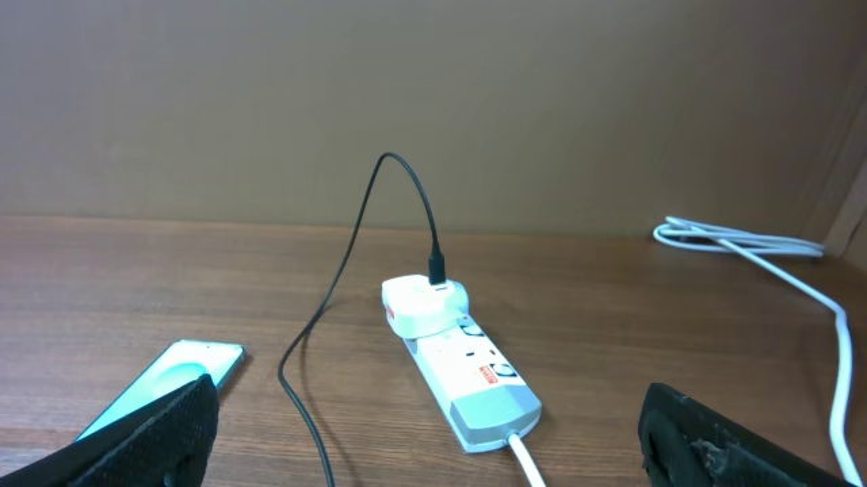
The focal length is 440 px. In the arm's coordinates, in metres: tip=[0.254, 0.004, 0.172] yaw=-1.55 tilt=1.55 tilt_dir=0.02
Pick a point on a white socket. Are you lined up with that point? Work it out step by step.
White socket: pixel (468, 365)
Spot straight below the gripper: below the image
Error right in the image ≈ 0.035 m
Error up in the image ≈ 0.199 m
Image right, in the arm's axes = (cos(yaw), sin(yaw)) = (cos(-1.55), sin(-1.55)) = (0.021, -1.000)
Image up, in the arm's axes = (-sin(yaw), cos(yaw)) = (1.000, 0.021)
Move = error right × image right + error up × image up = 0.035 × (0.021, -1.000) + 0.199 × (1.000, 0.021) = (0.200, -0.031) m
New position = tip + move = (0.254, 0.004) + (0.200, -0.031) = (0.454, -0.027) m
Length of the move = √(0.200² + (-0.031)²) = 0.202 m
Lined up (within 0.02 m)? 0.202 ≥ 0.02, so no
